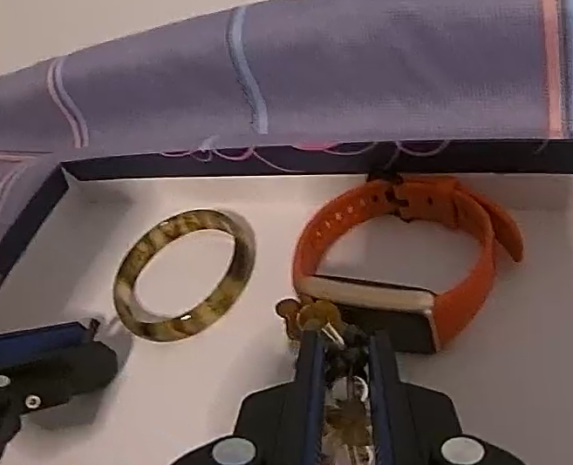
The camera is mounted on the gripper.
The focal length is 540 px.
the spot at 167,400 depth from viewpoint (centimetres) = 18.2
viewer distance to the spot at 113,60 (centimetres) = 33.4
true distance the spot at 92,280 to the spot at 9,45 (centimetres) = 28.1
